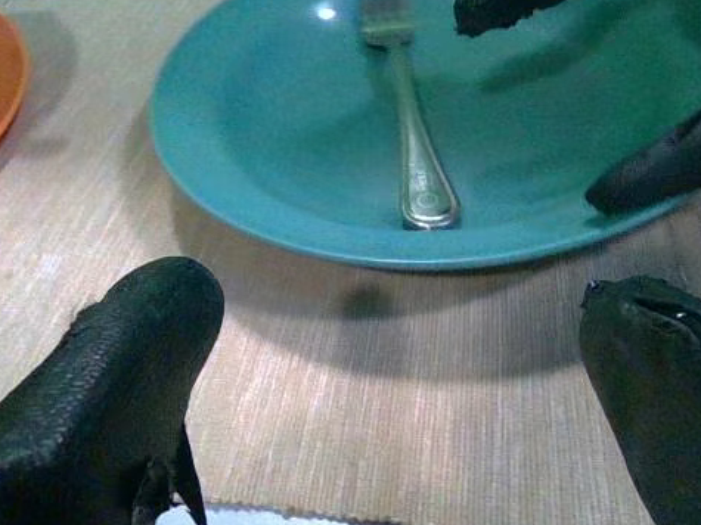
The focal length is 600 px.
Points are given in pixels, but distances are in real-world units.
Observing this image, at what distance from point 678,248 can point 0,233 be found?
0.844 ft

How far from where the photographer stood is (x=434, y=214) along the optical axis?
203mm

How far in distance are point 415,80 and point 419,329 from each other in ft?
0.398

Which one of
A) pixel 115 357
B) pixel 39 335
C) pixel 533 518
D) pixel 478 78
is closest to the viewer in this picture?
pixel 115 357

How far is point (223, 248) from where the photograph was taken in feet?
0.720

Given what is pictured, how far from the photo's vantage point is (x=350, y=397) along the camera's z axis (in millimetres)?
179

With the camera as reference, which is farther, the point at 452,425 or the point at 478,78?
the point at 478,78

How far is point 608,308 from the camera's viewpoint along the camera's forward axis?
91mm

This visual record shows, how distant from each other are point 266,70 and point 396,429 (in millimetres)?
182

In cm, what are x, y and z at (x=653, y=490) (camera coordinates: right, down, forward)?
(4.0, 3.0, 8.0)

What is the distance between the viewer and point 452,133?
235 millimetres

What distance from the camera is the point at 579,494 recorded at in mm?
153

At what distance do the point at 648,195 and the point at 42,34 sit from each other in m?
0.361

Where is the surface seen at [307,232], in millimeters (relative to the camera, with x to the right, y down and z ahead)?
(-13, -9, 182)

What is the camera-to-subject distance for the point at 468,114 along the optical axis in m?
0.240

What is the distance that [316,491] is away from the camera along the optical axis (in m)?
0.164

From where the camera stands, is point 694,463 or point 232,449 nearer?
point 694,463
